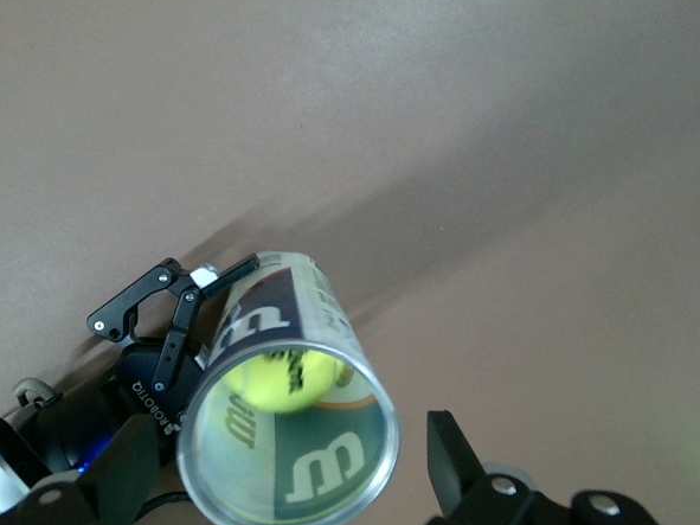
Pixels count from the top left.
vertical gripper jog to the can at (303,471) in wrist frame	down 36 mm
the yellow-green tennis ball at (280,381) depth (from camera)	219 mm
jaw tips to the can at (303,471) forward along the gripper's pointing direction	26 mm
